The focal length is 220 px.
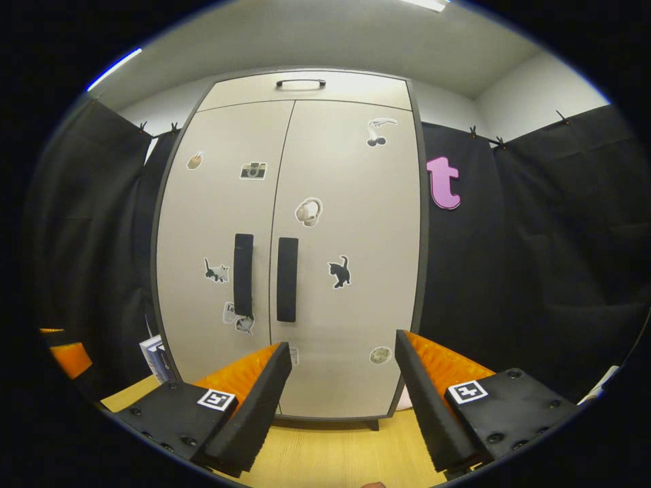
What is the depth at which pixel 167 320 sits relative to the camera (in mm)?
361

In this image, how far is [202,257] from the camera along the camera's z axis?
365mm

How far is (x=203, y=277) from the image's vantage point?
36.4 cm

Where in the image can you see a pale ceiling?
(337, 34)

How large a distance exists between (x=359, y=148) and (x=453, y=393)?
427mm

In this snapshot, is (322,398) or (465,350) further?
(465,350)

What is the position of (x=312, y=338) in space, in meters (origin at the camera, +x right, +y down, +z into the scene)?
(-0.025, 0.197, 0.364)

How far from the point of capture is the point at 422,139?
0.381 metres

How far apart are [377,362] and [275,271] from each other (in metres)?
0.287

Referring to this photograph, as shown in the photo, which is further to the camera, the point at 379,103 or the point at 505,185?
the point at 505,185

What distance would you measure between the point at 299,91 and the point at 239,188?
300 millimetres

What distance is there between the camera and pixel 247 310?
0.329 meters

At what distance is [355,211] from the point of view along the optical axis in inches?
14.69

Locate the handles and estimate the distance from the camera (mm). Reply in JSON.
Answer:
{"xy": [244, 276], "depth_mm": 326}

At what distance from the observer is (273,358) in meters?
0.122

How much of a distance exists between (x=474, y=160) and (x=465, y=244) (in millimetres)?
559

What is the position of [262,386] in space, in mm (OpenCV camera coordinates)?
(-34, 82, 85)

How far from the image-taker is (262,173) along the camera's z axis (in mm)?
375
